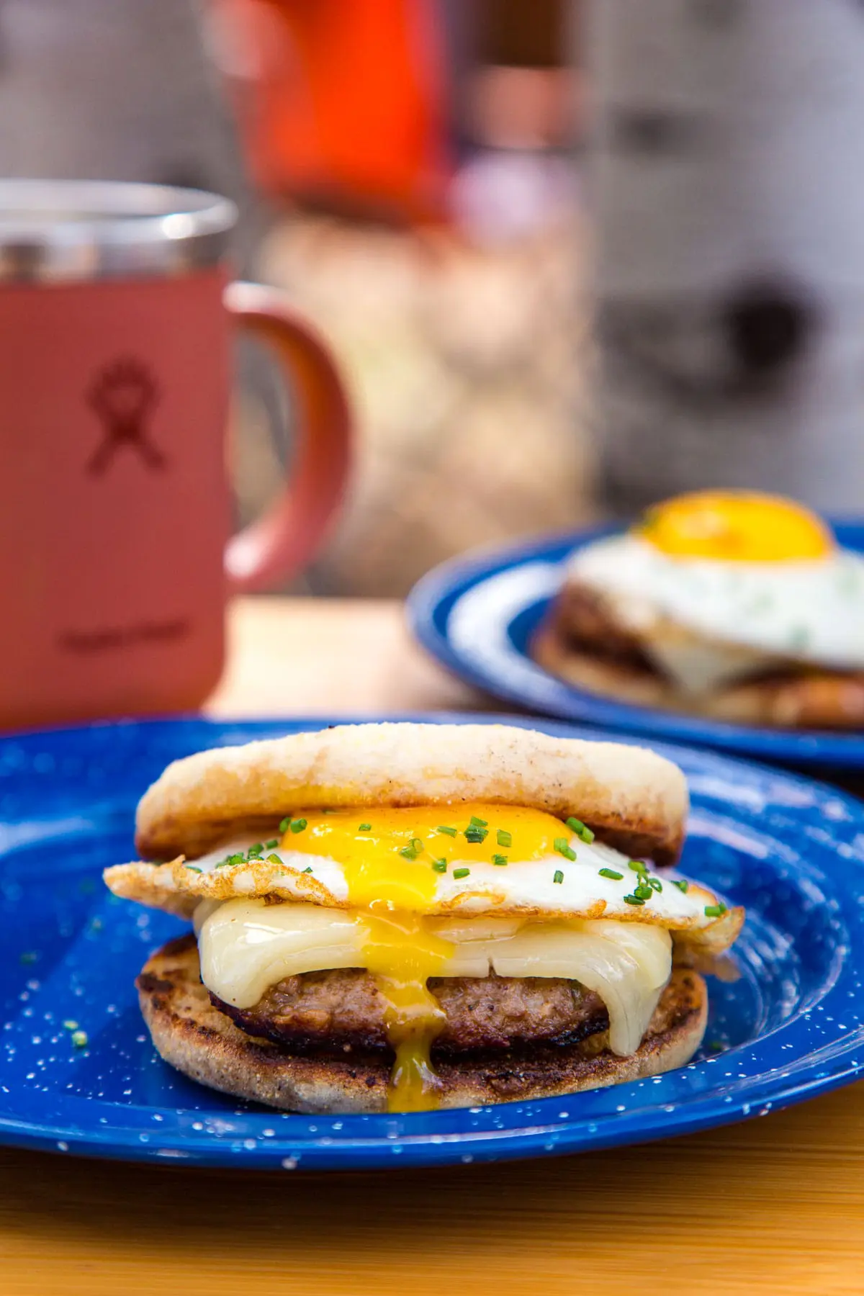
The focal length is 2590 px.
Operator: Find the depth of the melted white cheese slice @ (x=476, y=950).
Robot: The depth is 44.1 cm.
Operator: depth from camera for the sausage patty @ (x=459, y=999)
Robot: Approximately 43.9 cm.
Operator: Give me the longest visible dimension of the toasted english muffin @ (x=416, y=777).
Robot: around 9.3 cm
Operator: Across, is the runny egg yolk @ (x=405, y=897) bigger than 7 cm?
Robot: no
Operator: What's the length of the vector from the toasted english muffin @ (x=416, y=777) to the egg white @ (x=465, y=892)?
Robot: About 2.3 cm apart.
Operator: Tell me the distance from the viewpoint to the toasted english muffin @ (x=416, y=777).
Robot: The depth is 44.2 cm.
